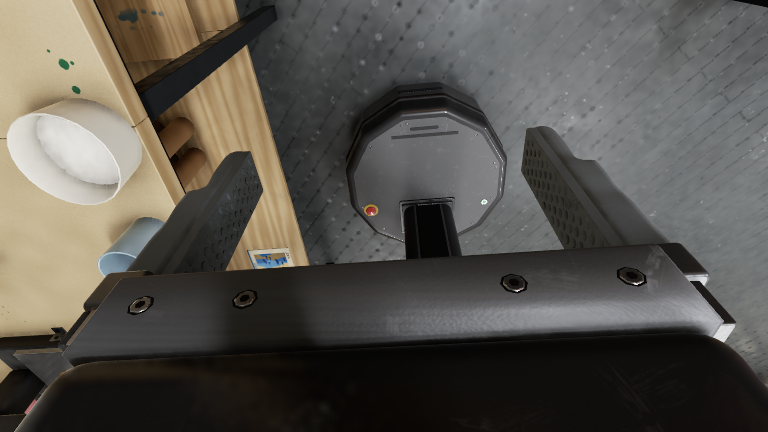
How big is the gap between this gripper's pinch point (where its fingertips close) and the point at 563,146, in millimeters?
67

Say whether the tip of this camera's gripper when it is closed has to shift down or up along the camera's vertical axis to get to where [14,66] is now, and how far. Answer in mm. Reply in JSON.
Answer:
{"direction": "up", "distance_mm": 148}

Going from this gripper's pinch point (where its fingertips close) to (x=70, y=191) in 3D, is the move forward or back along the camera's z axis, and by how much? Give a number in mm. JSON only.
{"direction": "forward", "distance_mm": 329}

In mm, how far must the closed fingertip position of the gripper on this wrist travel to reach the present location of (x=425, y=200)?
1111

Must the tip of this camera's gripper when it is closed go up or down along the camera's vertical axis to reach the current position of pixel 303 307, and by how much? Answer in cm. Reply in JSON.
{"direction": "down", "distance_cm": 4.0}

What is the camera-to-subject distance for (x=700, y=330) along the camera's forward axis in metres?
0.062

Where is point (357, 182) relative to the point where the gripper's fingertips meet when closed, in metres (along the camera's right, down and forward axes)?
(-0.086, -0.084, 1.073)

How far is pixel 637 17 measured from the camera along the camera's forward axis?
1.184m

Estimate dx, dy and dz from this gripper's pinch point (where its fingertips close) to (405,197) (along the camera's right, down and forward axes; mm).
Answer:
(69, -37, 1105)

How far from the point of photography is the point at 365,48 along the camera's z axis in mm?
1242

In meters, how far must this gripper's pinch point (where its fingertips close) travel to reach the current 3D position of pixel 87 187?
0.517

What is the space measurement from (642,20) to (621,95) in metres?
0.233

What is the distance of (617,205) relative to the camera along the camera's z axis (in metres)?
0.106

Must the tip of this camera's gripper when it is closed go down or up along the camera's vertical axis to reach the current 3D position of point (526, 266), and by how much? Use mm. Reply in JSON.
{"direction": "down", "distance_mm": 33}

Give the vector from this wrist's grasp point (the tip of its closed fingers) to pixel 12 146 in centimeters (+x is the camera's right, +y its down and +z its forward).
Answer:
(-42.5, -5.6, 28.0)

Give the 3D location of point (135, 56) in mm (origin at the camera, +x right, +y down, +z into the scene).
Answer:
(-655, -421, 1023)

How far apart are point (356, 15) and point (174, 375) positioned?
1.294m

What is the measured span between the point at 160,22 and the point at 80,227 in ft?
2.117

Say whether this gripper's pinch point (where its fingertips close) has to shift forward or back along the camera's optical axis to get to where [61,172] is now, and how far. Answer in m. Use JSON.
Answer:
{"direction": "forward", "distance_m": 0.335}

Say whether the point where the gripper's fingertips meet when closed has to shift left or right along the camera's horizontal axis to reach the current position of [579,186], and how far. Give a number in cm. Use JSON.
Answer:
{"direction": "right", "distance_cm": 5.7}
